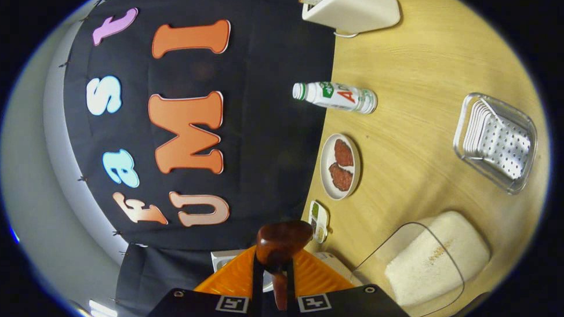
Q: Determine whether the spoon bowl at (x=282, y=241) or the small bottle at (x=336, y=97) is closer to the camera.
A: Between the spoon bowl at (x=282, y=241) and the small bottle at (x=336, y=97), the one that comes first in depth is the spoon bowl.
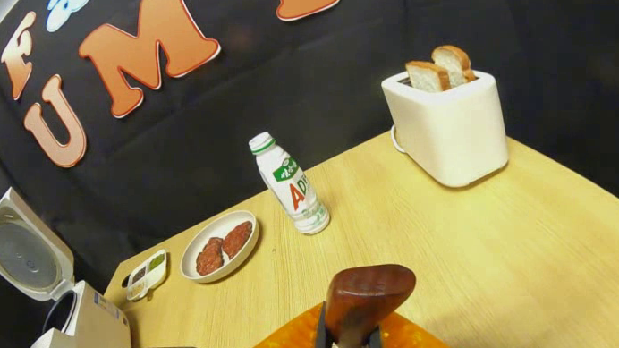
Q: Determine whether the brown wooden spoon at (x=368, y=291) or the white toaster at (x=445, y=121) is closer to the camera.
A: Between the brown wooden spoon at (x=368, y=291) and the white toaster at (x=445, y=121), the one that comes first in depth is the brown wooden spoon.
